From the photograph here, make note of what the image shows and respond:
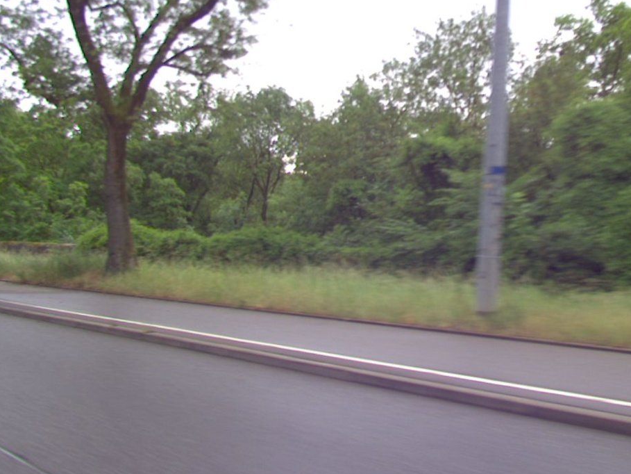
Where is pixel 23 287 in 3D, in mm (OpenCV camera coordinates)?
(-7875, 1309, 20494)

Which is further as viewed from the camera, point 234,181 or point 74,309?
point 234,181

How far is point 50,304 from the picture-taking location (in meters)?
14.7

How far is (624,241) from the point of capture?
12.1 meters

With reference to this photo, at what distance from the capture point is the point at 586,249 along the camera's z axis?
1203cm

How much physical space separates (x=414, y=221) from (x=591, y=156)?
8865 millimetres

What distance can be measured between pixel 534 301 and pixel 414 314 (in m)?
1.79

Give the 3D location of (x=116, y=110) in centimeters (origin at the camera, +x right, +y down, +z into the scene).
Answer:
(-494, -310, 1832)

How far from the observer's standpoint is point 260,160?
6181 cm

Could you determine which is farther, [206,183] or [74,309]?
[206,183]

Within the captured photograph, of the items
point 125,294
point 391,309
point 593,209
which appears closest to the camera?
point 391,309

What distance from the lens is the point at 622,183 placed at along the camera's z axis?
42.8ft

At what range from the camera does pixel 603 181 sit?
43.1 feet

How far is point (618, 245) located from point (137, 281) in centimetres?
1103

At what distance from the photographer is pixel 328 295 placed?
1278 cm

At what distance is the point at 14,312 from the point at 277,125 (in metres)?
45.7

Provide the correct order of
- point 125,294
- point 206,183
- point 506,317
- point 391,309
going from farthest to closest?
point 206,183 → point 125,294 → point 391,309 → point 506,317

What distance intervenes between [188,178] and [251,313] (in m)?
50.7

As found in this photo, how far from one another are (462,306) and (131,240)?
419 inches

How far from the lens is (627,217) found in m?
12.4

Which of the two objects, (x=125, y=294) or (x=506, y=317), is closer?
(x=506, y=317)

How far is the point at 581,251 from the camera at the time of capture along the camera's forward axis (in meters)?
12.0

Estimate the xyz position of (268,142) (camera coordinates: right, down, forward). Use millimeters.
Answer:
(-3625, -7454, 56927)
